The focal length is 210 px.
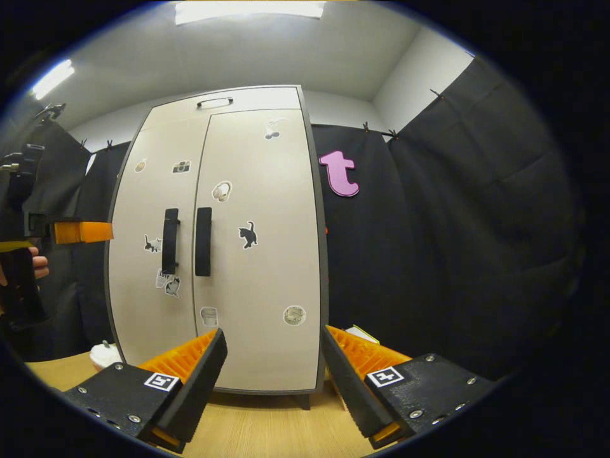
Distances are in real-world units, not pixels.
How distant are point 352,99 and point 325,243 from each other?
2156 millimetres

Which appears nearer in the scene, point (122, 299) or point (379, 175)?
point (122, 299)

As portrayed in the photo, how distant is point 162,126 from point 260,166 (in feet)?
1.221

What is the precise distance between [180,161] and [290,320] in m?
0.479

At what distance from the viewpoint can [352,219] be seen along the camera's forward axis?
90.1cm

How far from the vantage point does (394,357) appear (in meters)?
0.087

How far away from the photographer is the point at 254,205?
39.4 centimetres

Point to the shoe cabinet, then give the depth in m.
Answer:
(216, 242), 0.369 m

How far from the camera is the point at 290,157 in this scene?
429 millimetres

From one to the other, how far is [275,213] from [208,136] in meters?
0.297

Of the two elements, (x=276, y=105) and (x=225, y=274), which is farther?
(x=276, y=105)

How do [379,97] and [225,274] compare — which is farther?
[379,97]

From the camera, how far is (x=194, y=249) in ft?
1.191

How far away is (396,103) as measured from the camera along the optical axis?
143.3 cm

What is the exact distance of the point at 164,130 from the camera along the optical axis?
41.8cm

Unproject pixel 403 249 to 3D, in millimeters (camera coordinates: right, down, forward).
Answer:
(462, 99, 860)

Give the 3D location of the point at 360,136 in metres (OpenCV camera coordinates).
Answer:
(0.352, -0.613, 1.064)

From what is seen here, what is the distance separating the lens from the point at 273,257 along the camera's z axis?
1.240 feet
